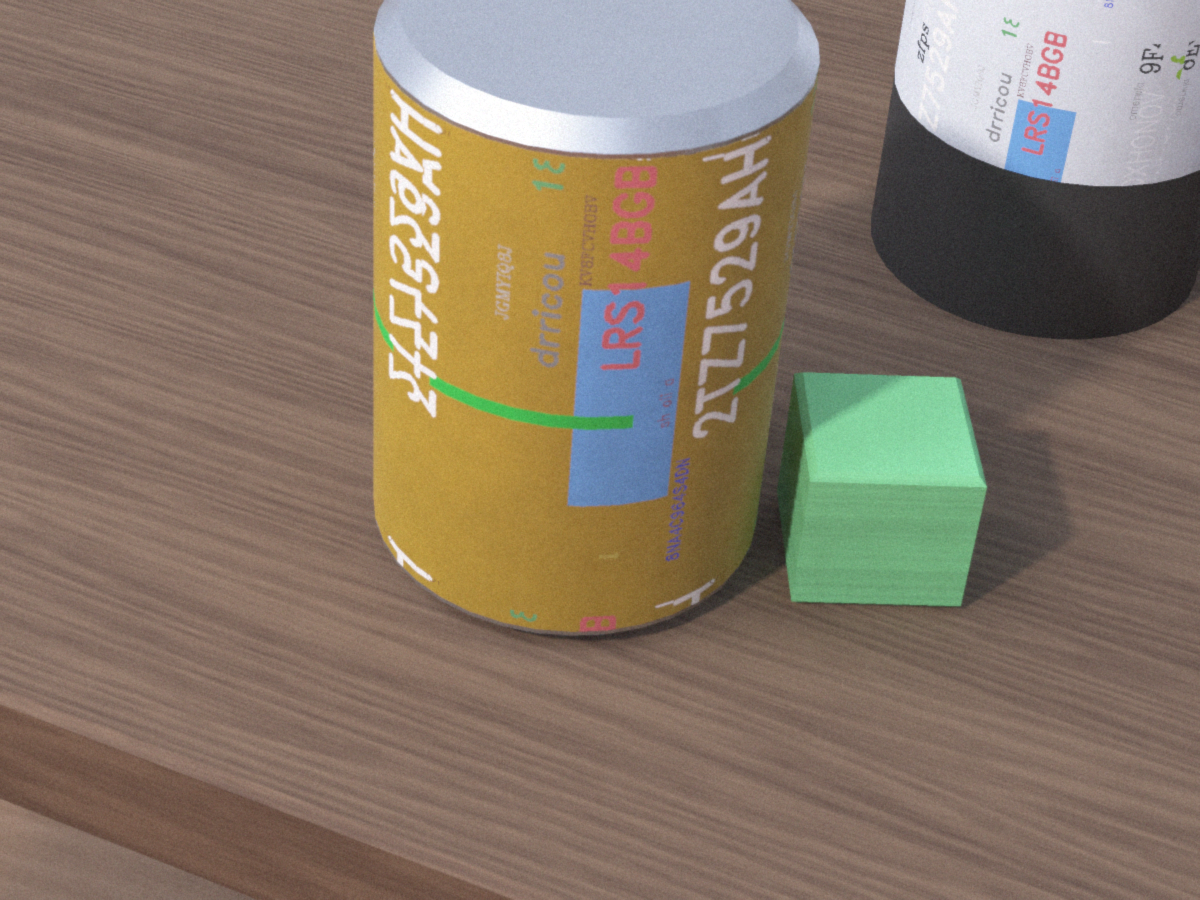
> From this vantage point, how far off is the cube @ 879,489?
approximately 41.1cm
> From this vantage point, how far off is the can @ 580,295?
approximately 36.6cm
> From this vantage point, how far off is the spot at pixel 539,432?
approximately 38.4cm
